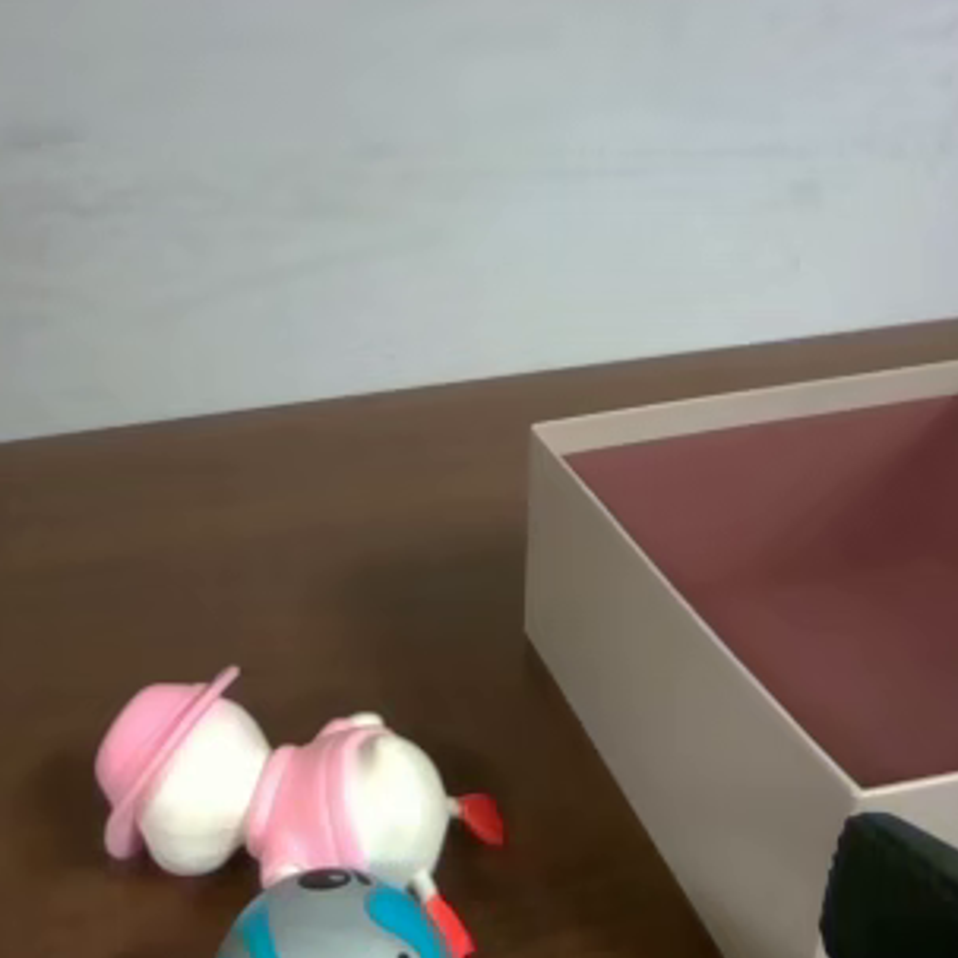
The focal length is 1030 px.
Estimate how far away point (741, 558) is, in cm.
41.9
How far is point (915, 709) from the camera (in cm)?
35.8
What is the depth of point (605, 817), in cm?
32.7
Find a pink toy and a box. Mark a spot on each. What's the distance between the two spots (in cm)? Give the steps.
Pink toy: pixel (333, 804), depth ≈ 28.4 cm
Box: pixel (918, 602), depth ≈ 41.3 cm
Difference in the image plane ≈ 23.8 cm
Depth difference = 41.3 - 28.4 = 12.9 cm
Straight-line distance = sqrt(difference in the image plane^2 + depth difference^2) = sqrt(23.8^2 + 12.9^2) = 27.1 cm
